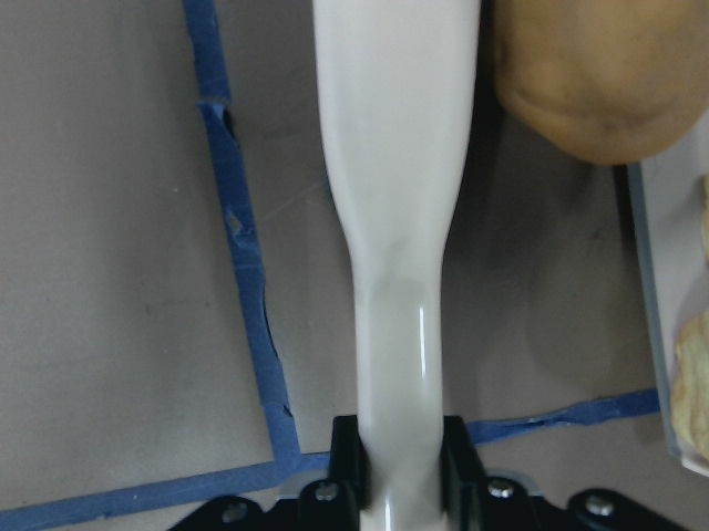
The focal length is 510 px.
Question: Would you say the spot at (x=547, y=178) is behind the spot at (x=418, y=225), depth-wise, from the camera's view?
A: No
B: Yes
Answer: B

Question: The spot at (x=236, y=94) — depth?
A: 35.3 cm
B: 149.7 cm
C: 72.7 cm
D: 17.2 cm
Answer: D

Question: Between the spot at (x=98, y=264) and the spot at (x=269, y=499), what's the distance?
A: 17.5 cm
B: 29.2 cm
C: 6.2 cm
D: 10.4 cm
Answer: D

Question: what depth is the spot at (x=269, y=499) at
A: 6.2 cm
B: 18.9 cm
C: 3.5 cm
D: 10.8 cm
Answer: B

Question: For the log: distance between the spot at (x=236, y=94) and the spot at (x=287, y=383)?
A: 20.6 cm
B: 10.2 cm
Answer: B

Question: What's the depth of the spot at (x=287, y=383) in this frame?
A: 38.7 cm
B: 18.5 cm
Answer: B

Question: Quick one: depth of the spot at (x=98, y=264)?
A: 17.6 cm
B: 29.6 cm
Answer: A

